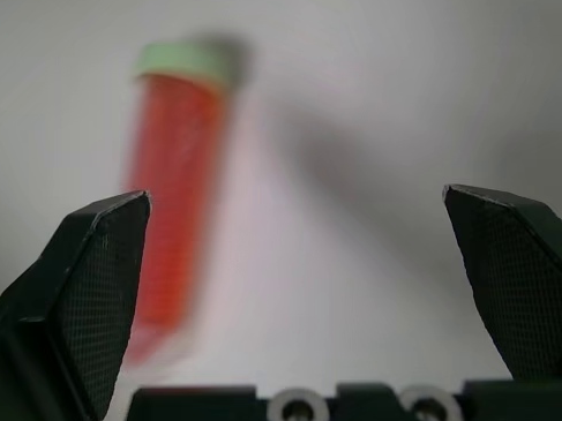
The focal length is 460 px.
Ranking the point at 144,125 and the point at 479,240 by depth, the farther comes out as the point at 144,125.
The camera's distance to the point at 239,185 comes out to 167 millimetres.
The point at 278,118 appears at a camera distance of 166 millimetres.
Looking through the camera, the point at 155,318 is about 148 millimetres away.
